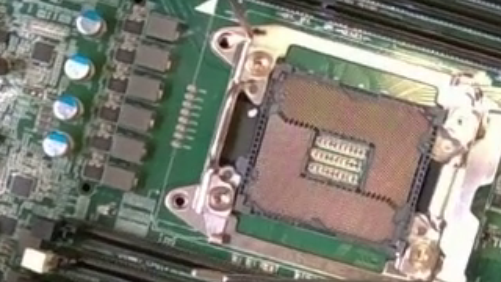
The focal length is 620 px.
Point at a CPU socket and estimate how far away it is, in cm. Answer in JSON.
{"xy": [315, 154], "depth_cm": 20.9}
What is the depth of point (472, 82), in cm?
20.3
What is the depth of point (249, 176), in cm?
20.8
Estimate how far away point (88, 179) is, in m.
0.212
